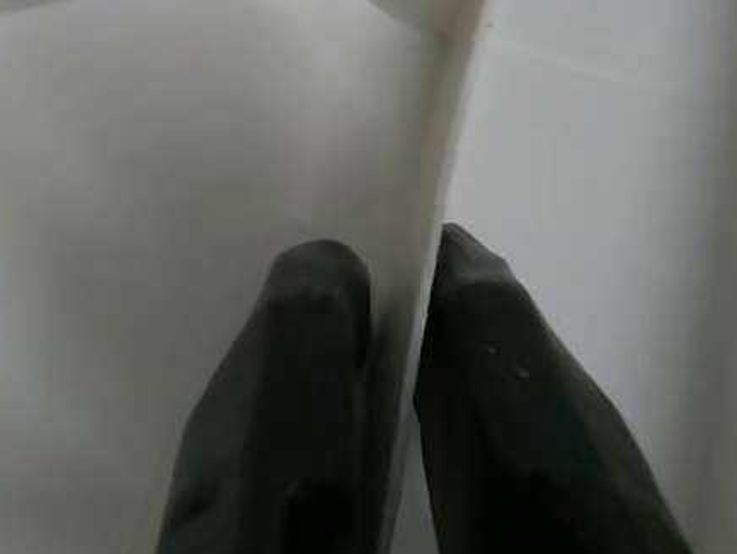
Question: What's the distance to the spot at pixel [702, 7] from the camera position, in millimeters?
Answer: ~127 millimeters

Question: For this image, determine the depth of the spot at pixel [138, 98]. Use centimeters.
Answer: ~11.8 centimeters

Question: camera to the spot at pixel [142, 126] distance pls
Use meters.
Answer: ~0.117 meters

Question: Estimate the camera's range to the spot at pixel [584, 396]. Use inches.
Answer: ~2.6 inches

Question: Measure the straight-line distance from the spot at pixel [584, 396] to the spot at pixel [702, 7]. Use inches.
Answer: ~3.8 inches

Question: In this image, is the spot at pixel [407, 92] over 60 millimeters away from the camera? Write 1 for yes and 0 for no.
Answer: 1

